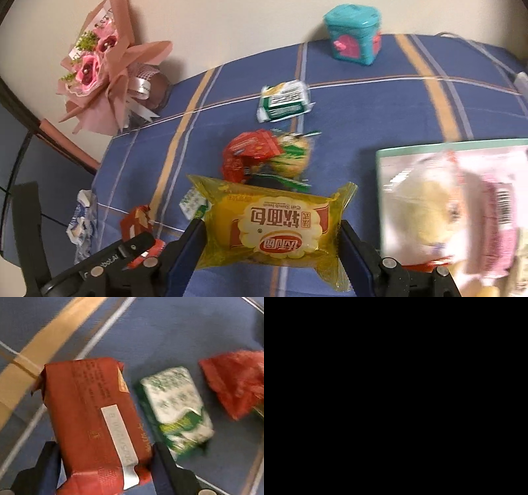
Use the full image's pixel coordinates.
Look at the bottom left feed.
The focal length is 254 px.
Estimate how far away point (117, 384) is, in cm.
13.0
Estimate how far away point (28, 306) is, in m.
0.229
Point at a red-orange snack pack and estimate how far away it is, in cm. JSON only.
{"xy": [98, 426], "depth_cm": 11.8}
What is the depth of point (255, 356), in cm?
19.4
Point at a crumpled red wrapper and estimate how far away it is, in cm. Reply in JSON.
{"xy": [241, 381], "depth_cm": 19.2}
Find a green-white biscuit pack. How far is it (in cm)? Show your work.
Pixel: (176, 409)
Endpoints: (157, 372), (194, 450)
Size in pixels = √((194 − 157)² + (450 − 372)²) = 86 px
True size ≈ 6.6 cm
Depth = focal length × true size / size in pixels = 254 × 6.6 / 86 = 19.5 cm
